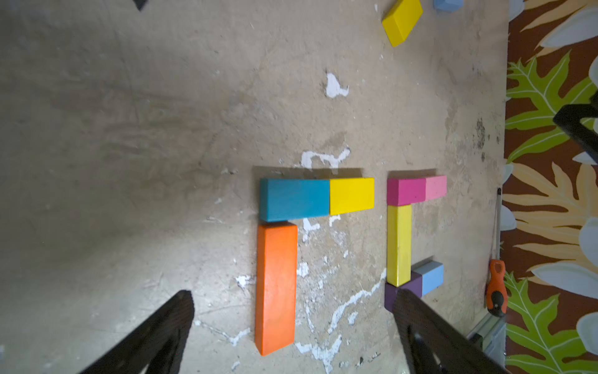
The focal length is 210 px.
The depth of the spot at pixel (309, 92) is 18.5 centimetres.
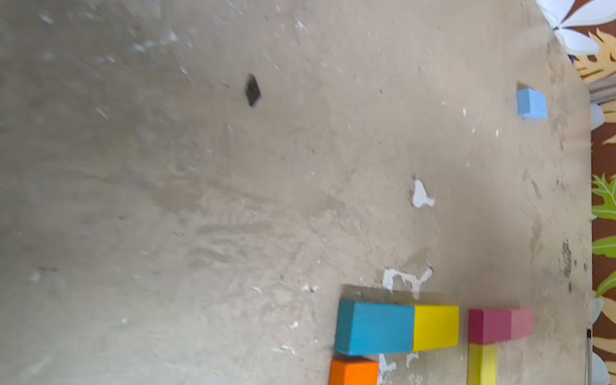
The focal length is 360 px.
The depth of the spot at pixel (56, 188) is 15.2 centimetres.
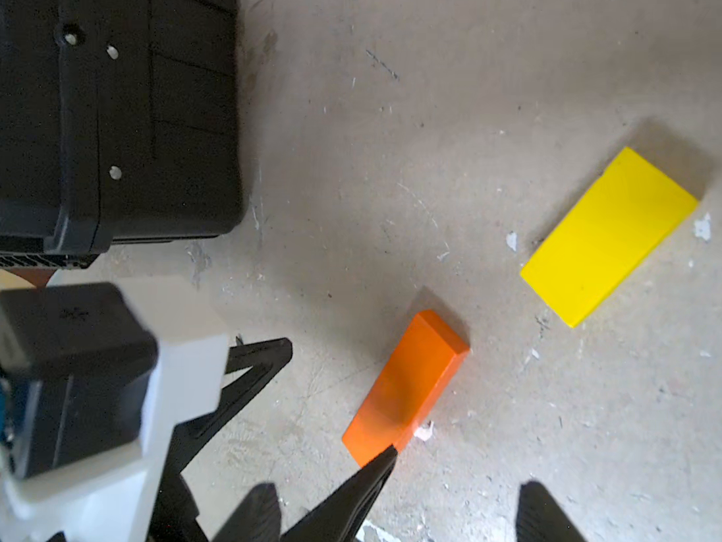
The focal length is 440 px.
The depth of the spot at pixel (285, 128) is 29.9 centimetres.
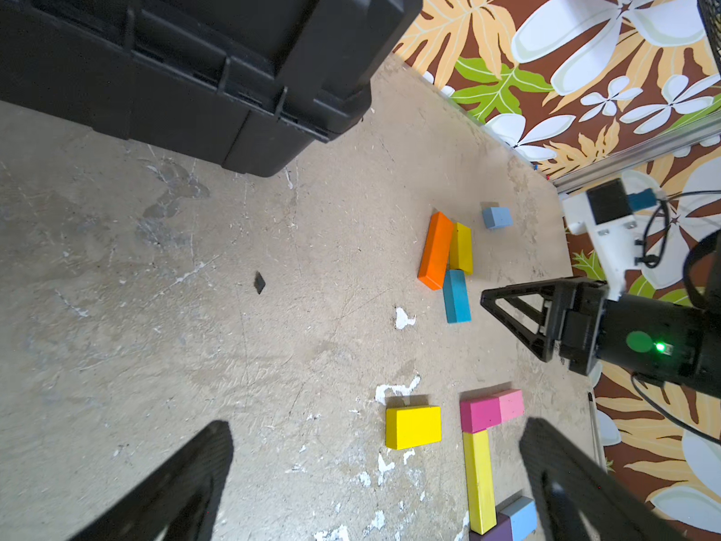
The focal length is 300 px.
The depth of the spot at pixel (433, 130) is 42.6 centimetres.
